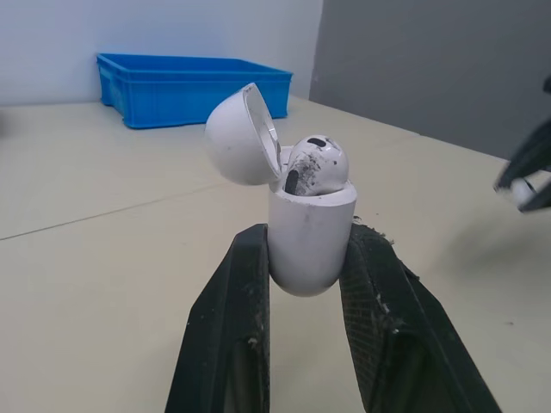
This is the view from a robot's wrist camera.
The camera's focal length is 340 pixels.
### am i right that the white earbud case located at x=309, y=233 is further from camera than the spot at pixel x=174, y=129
No

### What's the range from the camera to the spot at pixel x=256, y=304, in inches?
Estimated at 2.5 inches.

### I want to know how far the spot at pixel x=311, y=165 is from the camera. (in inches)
I'd estimate 2.9 inches.

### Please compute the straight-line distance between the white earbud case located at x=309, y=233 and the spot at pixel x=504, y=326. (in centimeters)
roughly 20.4 centimeters

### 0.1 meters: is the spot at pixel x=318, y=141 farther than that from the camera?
No

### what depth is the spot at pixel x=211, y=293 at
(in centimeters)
Maybe 6.7 centimeters.

